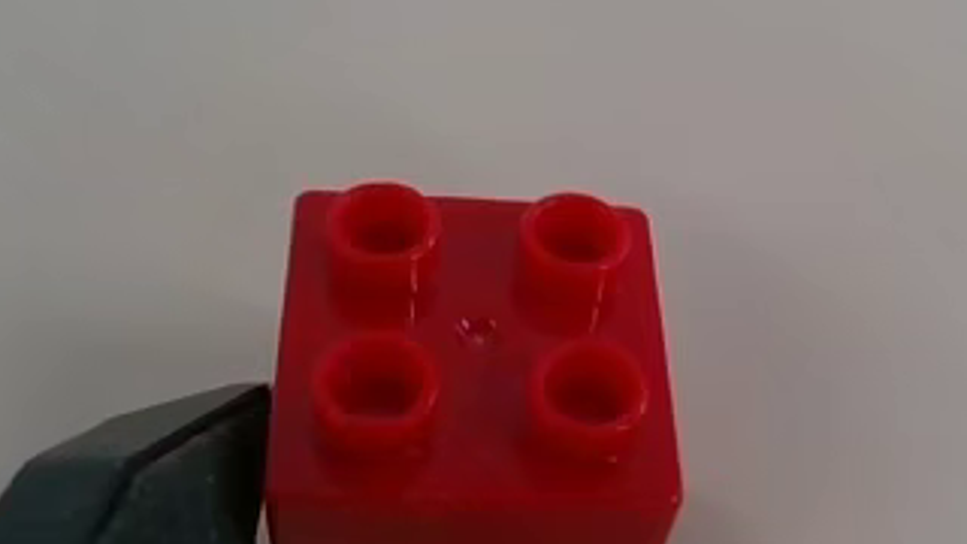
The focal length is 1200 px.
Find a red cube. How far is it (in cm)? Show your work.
Position in the image: (472, 433)
Edges: (270, 436), (678, 436)
Apparent size = 678 - 270 = 408 px
Real size ≈ 3.1 cm
Depth = focal length * real size / apparent size = 1200 * 3.1 / 408 = 9.1 cm
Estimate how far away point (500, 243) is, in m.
0.11
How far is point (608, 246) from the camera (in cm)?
10.3
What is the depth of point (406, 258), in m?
0.10
